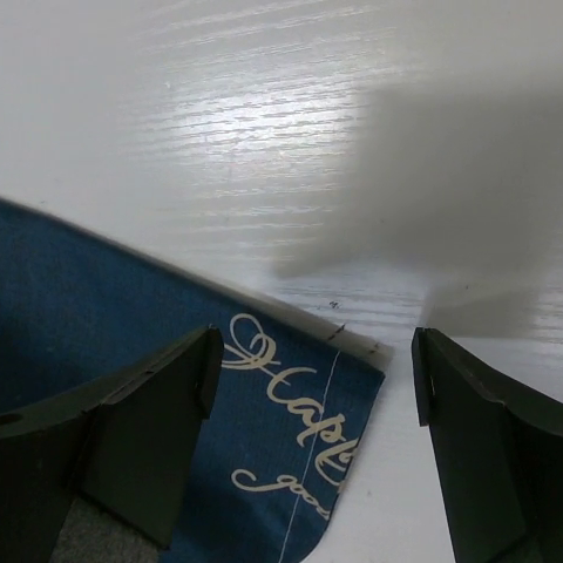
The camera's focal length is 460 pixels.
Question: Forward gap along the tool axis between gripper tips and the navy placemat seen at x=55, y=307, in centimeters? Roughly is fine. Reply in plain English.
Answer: The approach depth from the fingertips to the navy placemat seen at x=55, y=307 is about 4 cm.

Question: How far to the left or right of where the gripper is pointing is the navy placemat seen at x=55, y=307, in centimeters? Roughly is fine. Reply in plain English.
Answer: The sideways correction needed to align the end effector with the navy placemat seen at x=55, y=307 is 12 cm to the left.

